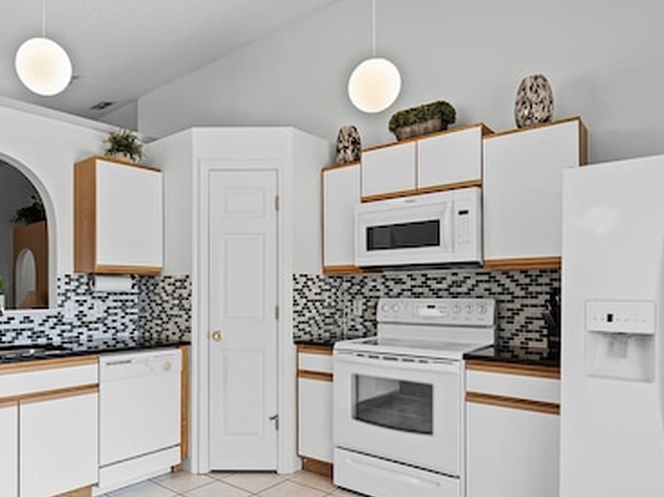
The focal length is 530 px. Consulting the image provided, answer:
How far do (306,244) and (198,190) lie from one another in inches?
33.2

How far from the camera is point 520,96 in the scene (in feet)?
10.5

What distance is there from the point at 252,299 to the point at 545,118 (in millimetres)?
1998

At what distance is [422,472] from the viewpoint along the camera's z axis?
9.86ft

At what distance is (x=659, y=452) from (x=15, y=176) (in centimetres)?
877

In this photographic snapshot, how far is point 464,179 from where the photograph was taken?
3247 millimetres

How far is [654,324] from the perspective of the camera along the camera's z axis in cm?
233

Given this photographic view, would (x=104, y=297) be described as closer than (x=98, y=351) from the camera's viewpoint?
No

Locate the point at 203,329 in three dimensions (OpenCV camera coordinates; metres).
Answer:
(-0.89, 0.56, 3.56)

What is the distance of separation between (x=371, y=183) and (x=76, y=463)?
8.16 feet

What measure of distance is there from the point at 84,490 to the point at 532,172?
3.06m

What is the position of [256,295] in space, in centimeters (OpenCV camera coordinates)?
(-53, 33, 362)

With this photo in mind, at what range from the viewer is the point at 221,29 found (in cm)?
446

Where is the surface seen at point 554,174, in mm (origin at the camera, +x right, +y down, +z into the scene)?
(1094, -362, 2996)

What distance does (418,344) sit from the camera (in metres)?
3.41

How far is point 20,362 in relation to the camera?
254 cm

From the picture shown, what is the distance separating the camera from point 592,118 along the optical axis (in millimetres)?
3277

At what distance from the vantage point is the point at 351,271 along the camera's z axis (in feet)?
12.1

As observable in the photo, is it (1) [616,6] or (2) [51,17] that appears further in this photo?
(2) [51,17]

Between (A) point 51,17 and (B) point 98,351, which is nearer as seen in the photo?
(B) point 98,351

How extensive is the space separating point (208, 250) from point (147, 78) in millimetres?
2562
